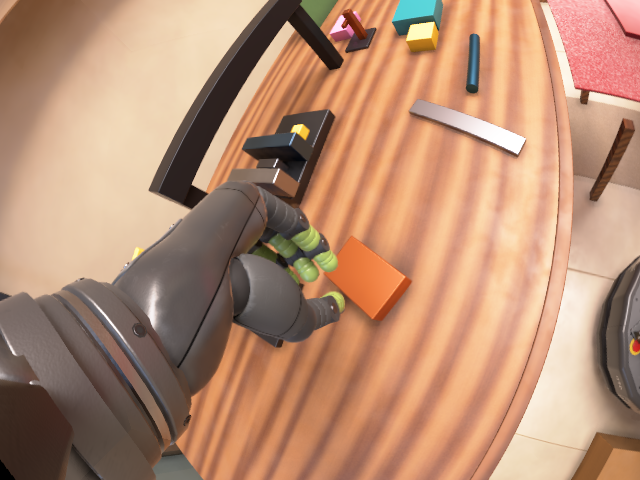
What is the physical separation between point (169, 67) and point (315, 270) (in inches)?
41.44

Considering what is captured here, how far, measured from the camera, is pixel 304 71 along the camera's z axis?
59.6 centimetres

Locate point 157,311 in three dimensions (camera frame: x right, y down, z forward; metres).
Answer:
(-0.044, 0.019, 0.065)

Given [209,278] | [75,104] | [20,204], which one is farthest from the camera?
[75,104]

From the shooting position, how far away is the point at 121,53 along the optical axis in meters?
0.639

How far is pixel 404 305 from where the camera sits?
30.6 cm

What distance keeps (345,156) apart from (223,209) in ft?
1.155

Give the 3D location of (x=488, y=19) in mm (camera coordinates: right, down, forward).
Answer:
(322, -421, 345)

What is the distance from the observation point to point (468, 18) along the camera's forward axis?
1.219ft

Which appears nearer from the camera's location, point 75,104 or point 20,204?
point 20,204

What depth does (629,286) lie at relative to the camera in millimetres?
409

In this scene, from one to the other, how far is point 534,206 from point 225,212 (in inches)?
12.39

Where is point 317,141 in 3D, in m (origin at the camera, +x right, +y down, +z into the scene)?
(-0.004, -0.165, 0.449)

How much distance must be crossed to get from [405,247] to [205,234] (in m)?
0.276

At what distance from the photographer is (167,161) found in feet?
1.031

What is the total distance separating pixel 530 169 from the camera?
0.854 feet

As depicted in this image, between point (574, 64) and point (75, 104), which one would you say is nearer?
point (574, 64)

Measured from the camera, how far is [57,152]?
22.57 inches

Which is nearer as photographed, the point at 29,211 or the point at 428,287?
the point at 428,287

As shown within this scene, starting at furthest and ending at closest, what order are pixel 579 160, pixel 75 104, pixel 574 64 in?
pixel 579 160 > pixel 75 104 > pixel 574 64

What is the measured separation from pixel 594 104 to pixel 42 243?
2.235 meters

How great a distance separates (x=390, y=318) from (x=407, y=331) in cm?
2.6

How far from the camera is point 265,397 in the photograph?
0.368m
